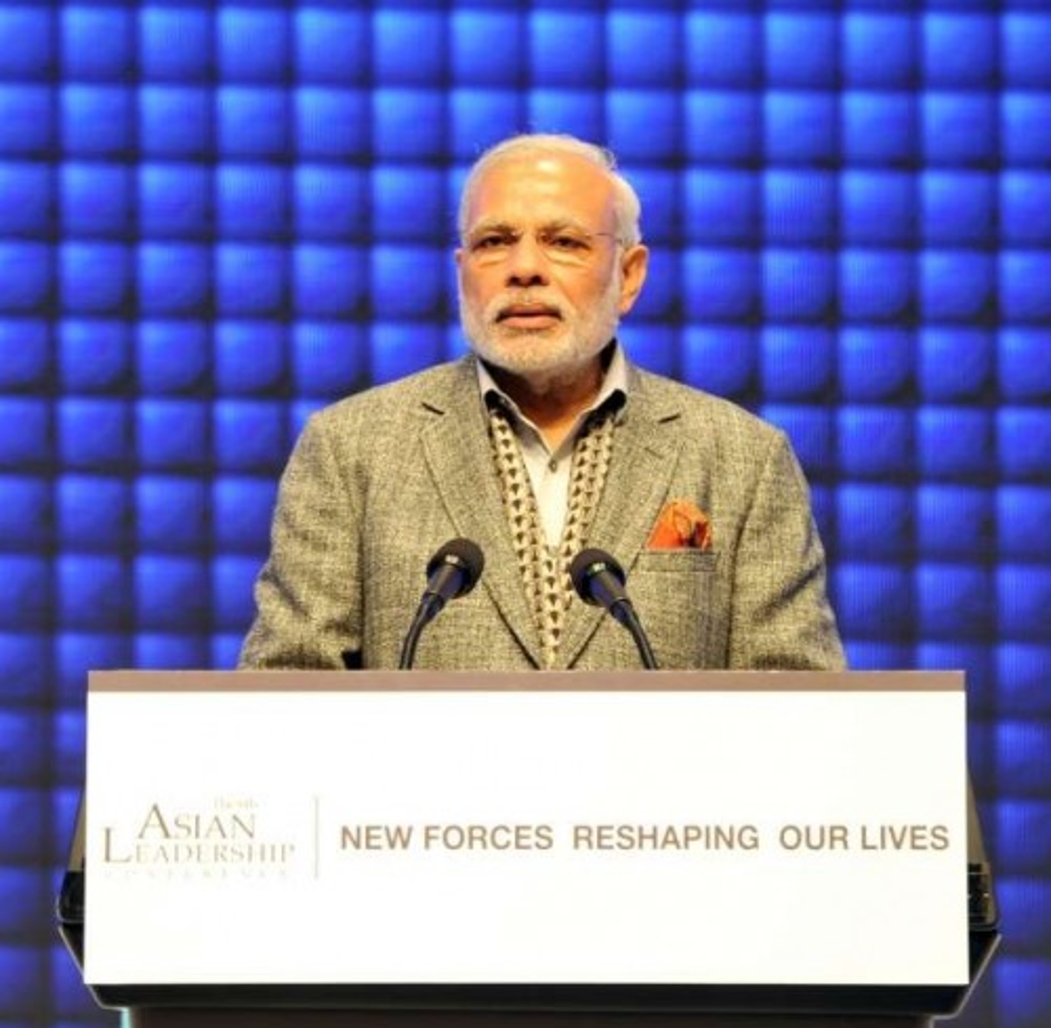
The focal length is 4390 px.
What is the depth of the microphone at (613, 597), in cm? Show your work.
Edge pixels: (569, 566), (657, 663)
Actual span across the view ≈ 12.9 cm
Span in pixels = √((657 − 569)² + (663 − 566)²) = 131 px
Depth = focal length × actual span / span in pixels = 4390 × 12.9 / 131 = 432.3 cm
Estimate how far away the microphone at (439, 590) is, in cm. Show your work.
Edge pixels: (483, 553), (398, 661)
Actual span across the view ≈ 13.4 cm
Span in pixels = √((483 − 398)² + (661 − 553)²) = 137 px
Depth = focal length × actual span / span in pixels = 4390 × 13.4 / 137 = 429.4 cm
